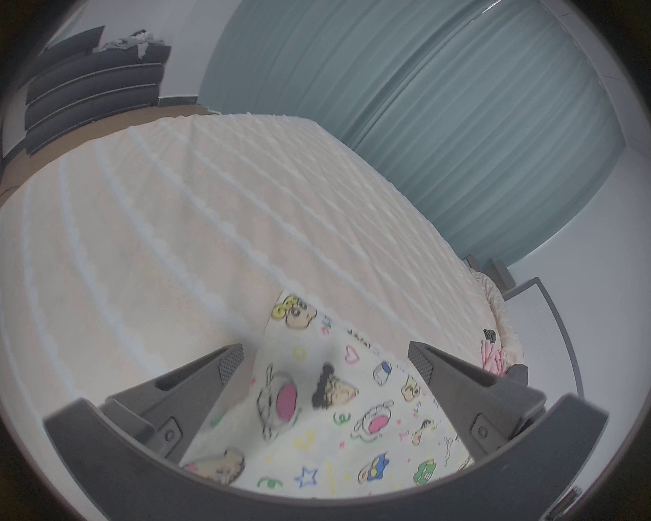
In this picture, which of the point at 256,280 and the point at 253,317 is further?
the point at 256,280

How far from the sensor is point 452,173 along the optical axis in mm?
964

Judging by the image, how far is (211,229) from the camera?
0.620 ft

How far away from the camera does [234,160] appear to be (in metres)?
0.285

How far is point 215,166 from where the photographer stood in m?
0.249

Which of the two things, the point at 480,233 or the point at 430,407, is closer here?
the point at 430,407

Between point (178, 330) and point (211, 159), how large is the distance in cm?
28.5

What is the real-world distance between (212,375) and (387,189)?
0.857m

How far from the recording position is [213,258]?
173 mm

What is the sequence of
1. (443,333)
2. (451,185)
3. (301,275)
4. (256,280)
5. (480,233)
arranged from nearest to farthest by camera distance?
(256,280) → (301,275) → (443,333) → (451,185) → (480,233)

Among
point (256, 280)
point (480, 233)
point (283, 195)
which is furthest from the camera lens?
point (480, 233)

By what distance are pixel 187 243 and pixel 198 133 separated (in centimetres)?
29.7

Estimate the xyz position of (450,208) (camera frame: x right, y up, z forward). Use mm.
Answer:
(939, 396, 1109)

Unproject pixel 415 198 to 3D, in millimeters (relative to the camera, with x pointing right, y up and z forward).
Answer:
(665, 464, 1168)

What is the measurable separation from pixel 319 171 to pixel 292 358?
1.477 ft

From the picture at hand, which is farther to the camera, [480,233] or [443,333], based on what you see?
[480,233]

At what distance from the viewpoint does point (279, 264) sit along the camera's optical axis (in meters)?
0.219

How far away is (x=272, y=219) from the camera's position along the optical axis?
25.5cm

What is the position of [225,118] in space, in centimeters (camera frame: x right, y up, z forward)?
(-27.9, 40.1, 36.9)

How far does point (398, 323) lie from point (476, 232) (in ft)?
4.648

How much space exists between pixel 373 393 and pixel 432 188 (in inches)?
52.55

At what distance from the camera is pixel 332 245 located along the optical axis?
300mm

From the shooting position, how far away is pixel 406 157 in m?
1.023
